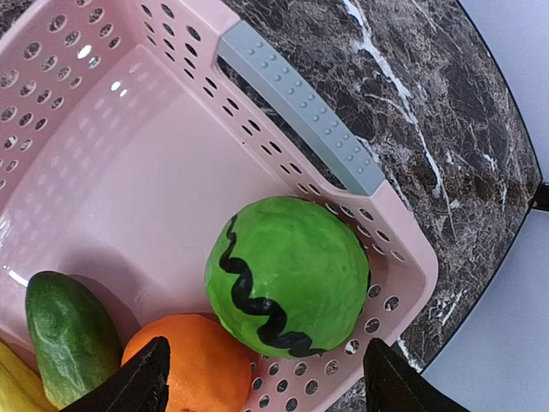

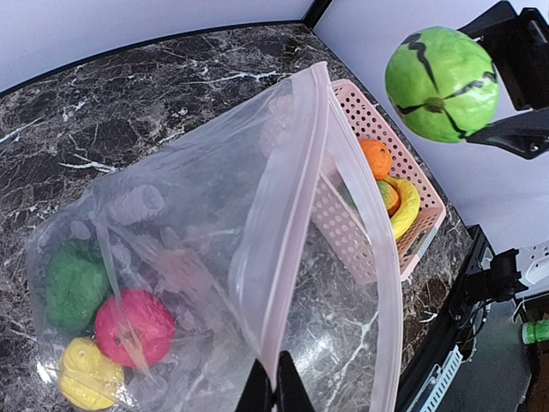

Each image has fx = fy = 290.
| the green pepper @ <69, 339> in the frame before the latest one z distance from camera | 0.116 m |
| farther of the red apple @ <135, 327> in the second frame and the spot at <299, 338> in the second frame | The spot at <299, 338> in the second frame |
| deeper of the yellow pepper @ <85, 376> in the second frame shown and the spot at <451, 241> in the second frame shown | The spot at <451, 241> in the second frame shown |
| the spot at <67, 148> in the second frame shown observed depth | 0.321 m |
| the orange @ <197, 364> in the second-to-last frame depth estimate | 0.124 m |
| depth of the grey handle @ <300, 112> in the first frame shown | 0.097 m |
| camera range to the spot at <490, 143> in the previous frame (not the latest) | 0.232 m |
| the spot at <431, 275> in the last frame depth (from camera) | 0.490 m |
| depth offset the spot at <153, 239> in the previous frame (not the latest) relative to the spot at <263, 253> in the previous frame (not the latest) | 0.055 m |
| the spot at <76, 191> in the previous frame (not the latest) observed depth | 0.151 m |
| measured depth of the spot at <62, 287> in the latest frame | 0.248 m |
